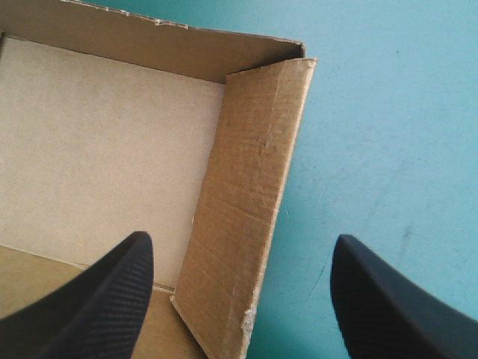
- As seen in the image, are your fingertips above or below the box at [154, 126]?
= Below
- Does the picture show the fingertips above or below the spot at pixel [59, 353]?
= Above
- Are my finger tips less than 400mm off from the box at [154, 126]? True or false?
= True
